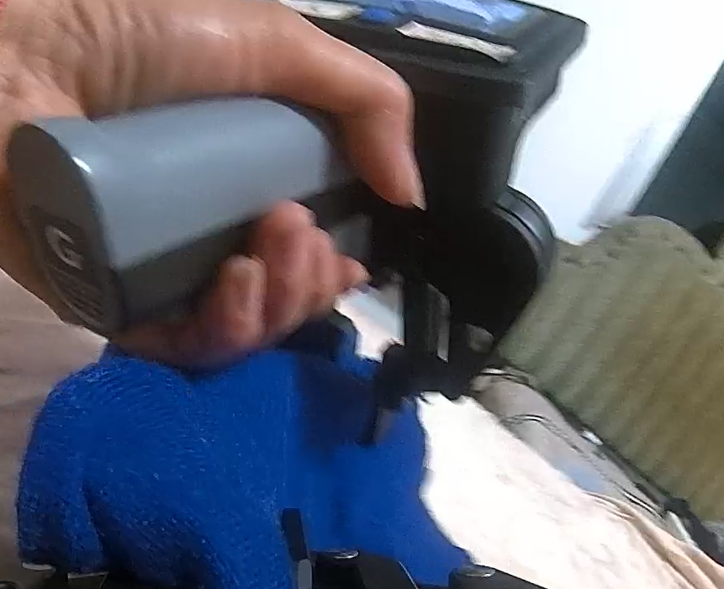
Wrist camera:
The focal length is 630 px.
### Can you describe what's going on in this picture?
A hand grips a grey and black handheld device in the foreground, above a bright blue piece of fabric. Behind it are pale bedding, a padded greenish headboard and a white wall. The image is somewhat blurry.

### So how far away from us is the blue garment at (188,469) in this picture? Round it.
9 centimeters.

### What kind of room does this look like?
A bedroom

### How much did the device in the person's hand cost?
The photo doesn't show what the device cost, so I can't tell.

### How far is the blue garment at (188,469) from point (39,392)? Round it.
17 centimeters.

